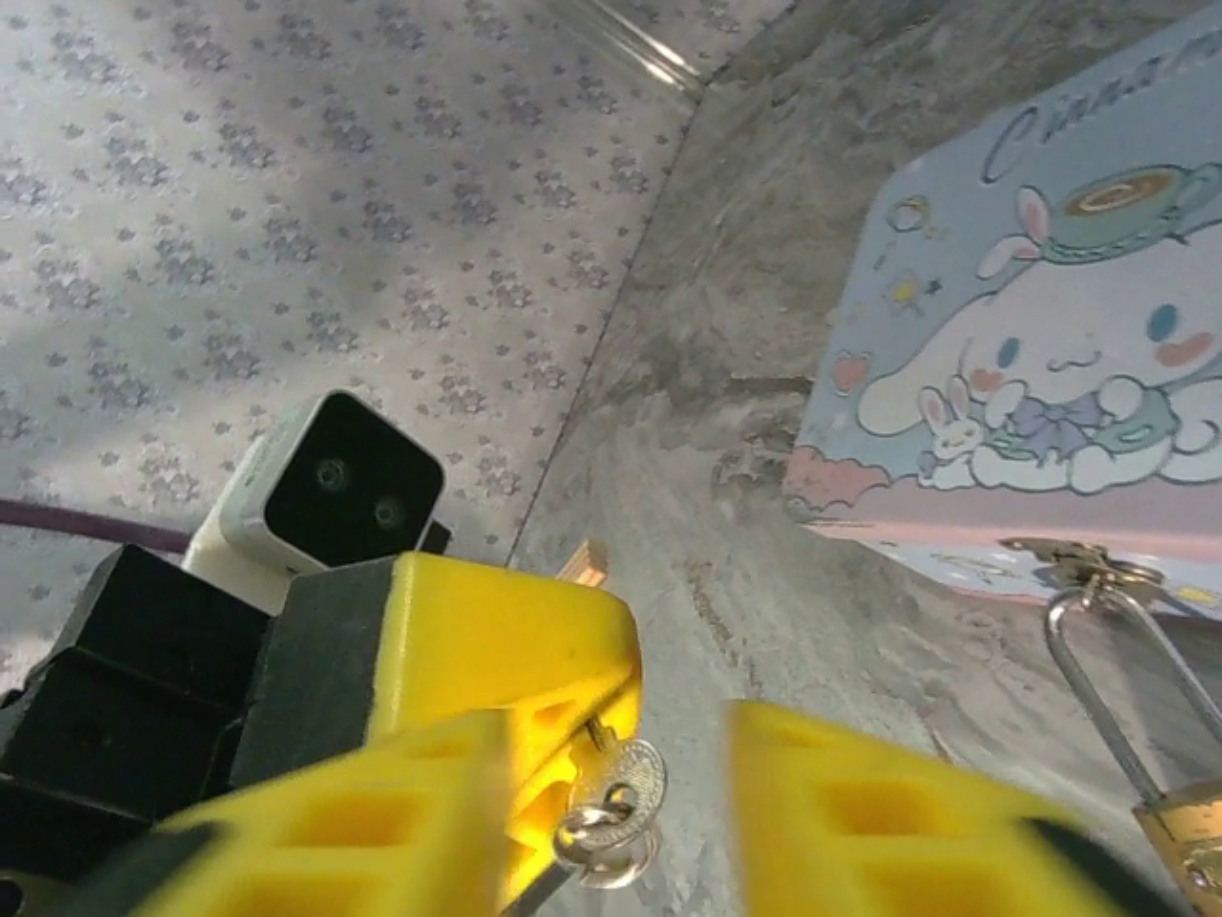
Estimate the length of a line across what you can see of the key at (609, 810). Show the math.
True size ≈ 1.2 cm
Edge pixels: (572, 798), (655, 825)
Apparent size = √((655 − 572)² + (825 − 798)²) = 87 px
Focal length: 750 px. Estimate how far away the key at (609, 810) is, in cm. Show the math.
Distance from the camera = focal length × true size / apparent size = 750 × 1.2 / 87 = 10.3 cm
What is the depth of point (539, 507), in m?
0.683
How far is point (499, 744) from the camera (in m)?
0.096
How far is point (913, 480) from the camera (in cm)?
18.9
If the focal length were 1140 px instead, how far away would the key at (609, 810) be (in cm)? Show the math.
Distance from the camera = focal length × true size / apparent size = 1140 × 1.2 / 87 = 15.7 cm
